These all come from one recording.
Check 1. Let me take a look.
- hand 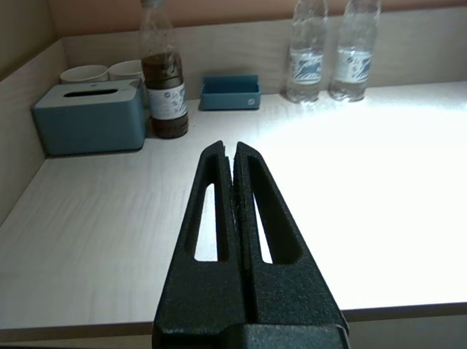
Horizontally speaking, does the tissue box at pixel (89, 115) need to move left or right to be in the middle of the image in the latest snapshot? right
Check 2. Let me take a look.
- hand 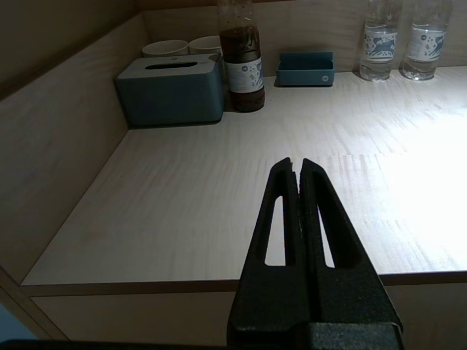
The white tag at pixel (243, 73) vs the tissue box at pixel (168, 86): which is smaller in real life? the white tag
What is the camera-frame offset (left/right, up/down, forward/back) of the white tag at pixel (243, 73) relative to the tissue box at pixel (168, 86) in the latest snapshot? right: 11.6 cm, up: 2.8 cm and forward: 2.5 cm
